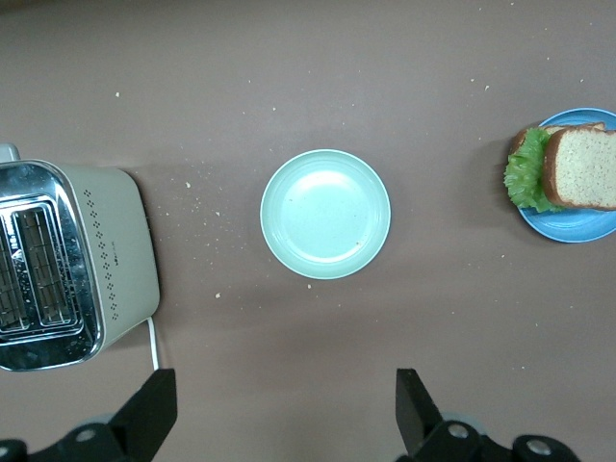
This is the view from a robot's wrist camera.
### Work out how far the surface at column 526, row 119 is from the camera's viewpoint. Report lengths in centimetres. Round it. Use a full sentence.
From where the picture was taken, the surface at column 526, row 119 is about 56 cm away.

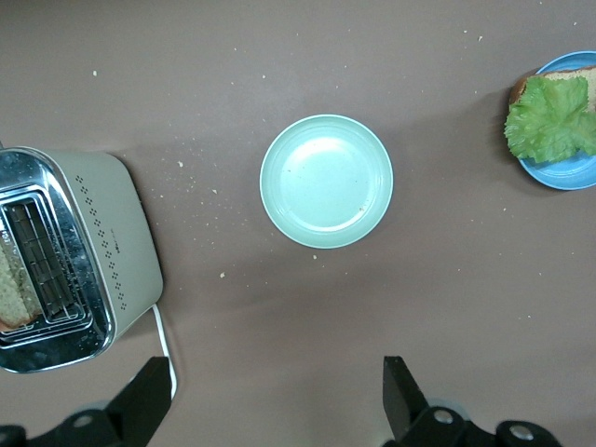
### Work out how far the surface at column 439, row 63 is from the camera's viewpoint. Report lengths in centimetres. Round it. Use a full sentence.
From where the picture was taken, the surface at column 439, row 63 is about 53 cm away.

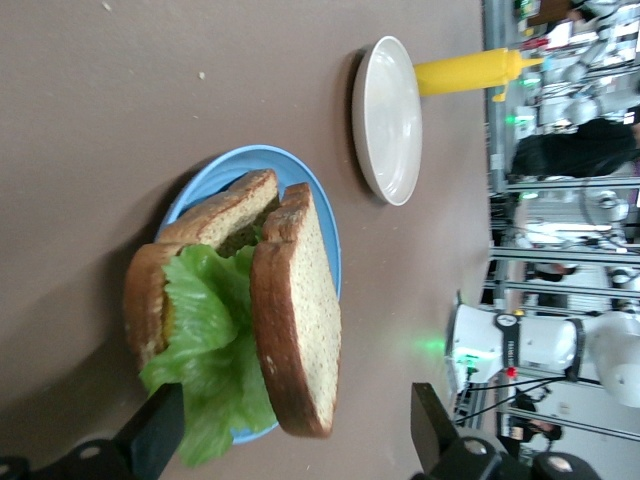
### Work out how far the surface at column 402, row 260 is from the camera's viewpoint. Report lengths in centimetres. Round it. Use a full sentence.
From where the picture was taken, the surface at column 402, row 260 is about 62 cm away.

